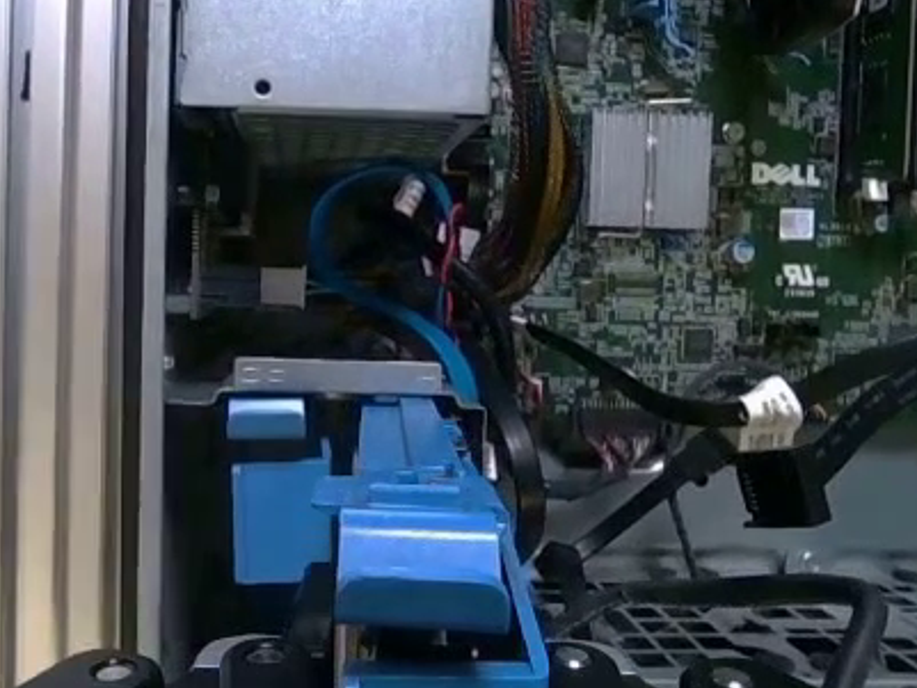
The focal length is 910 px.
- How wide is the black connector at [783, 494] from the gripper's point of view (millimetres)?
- 14 mm.
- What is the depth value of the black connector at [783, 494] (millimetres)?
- 160 mm.
